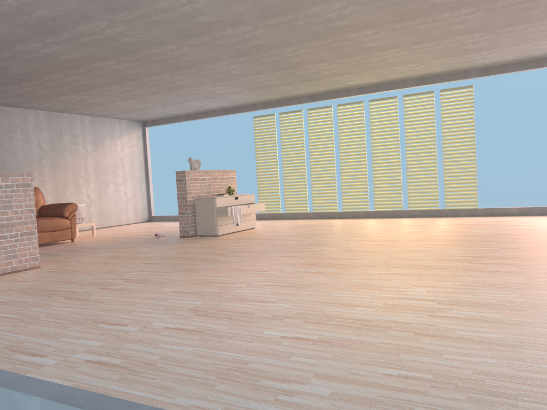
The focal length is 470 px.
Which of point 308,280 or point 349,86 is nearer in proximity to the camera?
point 308,280

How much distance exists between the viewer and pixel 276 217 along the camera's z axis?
9.99 m

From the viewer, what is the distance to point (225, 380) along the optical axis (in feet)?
6.24

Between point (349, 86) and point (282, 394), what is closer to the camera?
point (282, 394)

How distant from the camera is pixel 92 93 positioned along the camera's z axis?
8013 millimetres

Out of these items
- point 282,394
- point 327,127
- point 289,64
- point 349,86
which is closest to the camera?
point 282,394

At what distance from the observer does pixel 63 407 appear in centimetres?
147

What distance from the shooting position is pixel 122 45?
17.9ft

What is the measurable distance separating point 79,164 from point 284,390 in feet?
30.7

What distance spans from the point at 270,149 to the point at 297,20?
508 cm

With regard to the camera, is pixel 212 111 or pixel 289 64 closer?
pixel 289 64

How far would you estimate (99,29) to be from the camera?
488 cm

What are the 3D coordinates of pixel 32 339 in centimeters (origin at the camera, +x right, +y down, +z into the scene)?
(-132, 74, 261)

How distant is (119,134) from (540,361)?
10480mm

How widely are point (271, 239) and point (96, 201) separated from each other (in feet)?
17.9

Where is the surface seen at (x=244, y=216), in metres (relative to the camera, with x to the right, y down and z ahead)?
(-0.49, 0.19, 8.01)

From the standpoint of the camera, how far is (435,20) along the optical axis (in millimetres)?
5236

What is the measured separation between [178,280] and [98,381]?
209 centimetres

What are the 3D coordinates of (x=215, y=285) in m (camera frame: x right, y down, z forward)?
(-0.46, 0.64, 3.73)

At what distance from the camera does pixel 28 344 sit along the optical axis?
2537mm

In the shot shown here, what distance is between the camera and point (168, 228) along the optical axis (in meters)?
9.49

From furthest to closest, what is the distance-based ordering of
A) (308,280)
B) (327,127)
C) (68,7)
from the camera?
1. (327,127)
2. (68,7)
3. (308,280)

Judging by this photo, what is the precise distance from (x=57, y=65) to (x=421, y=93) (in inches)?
231
